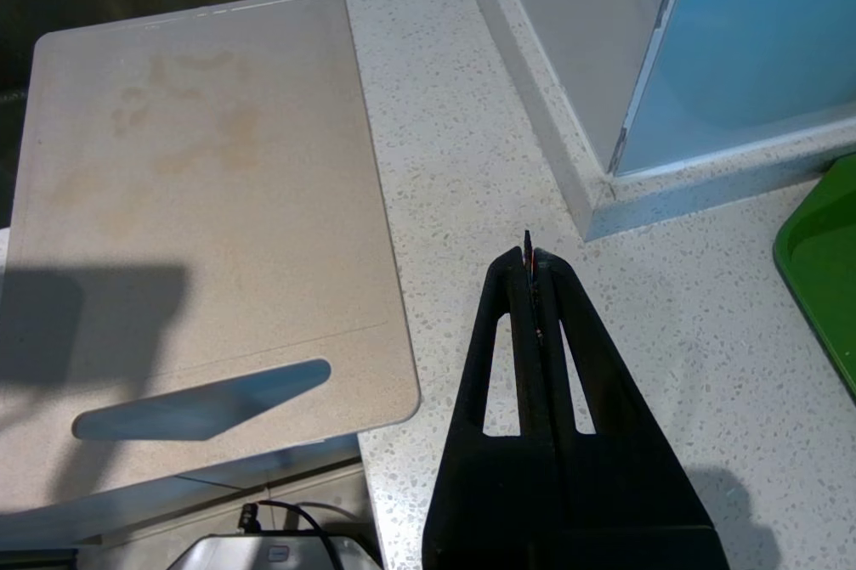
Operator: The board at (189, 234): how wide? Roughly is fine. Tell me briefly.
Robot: The board at (189, 234) measures 24 cm across.
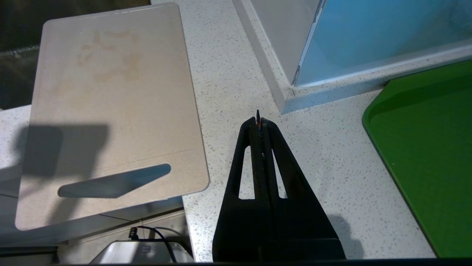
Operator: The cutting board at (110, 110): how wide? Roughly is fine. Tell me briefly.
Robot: The cutting board at (110, 110) measures 24 cm across.
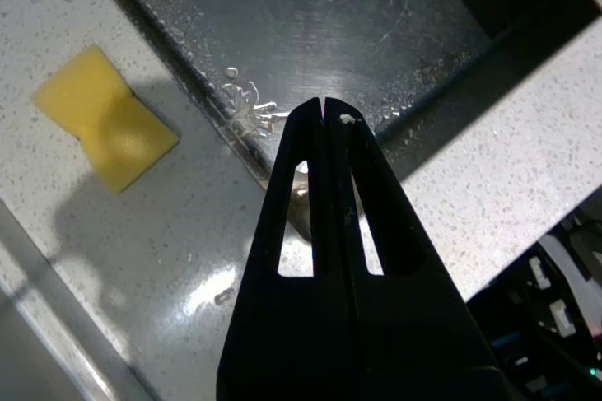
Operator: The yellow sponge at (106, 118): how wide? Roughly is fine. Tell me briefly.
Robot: The yellow sponge at (106, 118) measures 5 cm across.
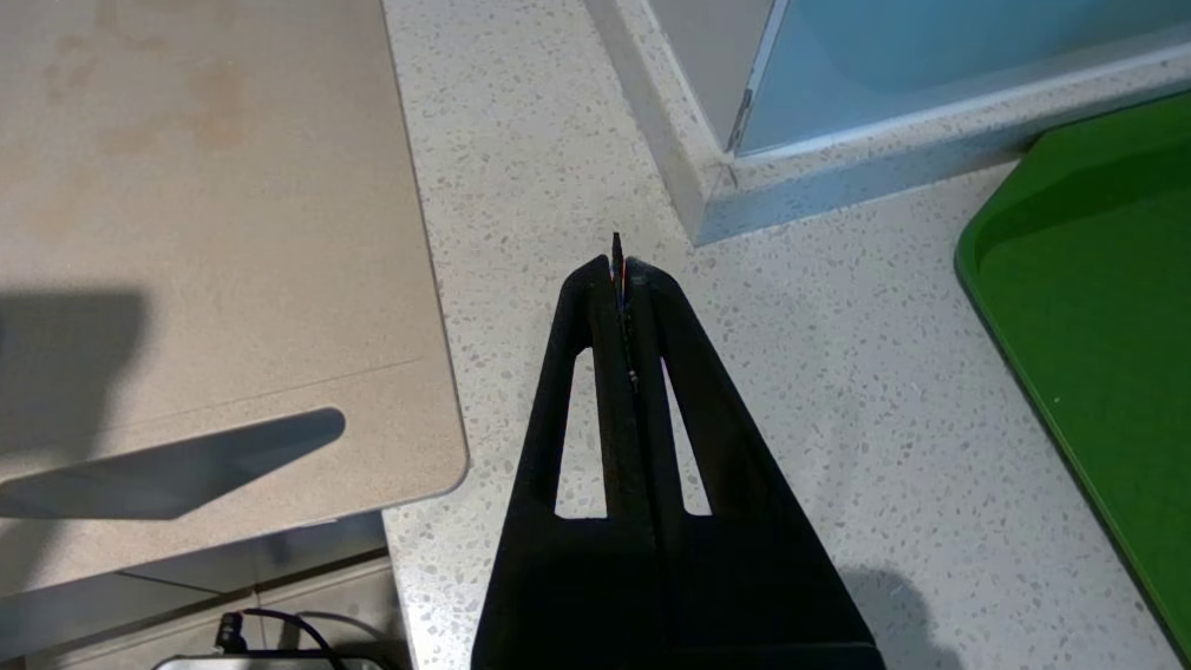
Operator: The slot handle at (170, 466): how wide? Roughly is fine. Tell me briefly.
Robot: The slot handle at (170, 466) measures 3 cm across.
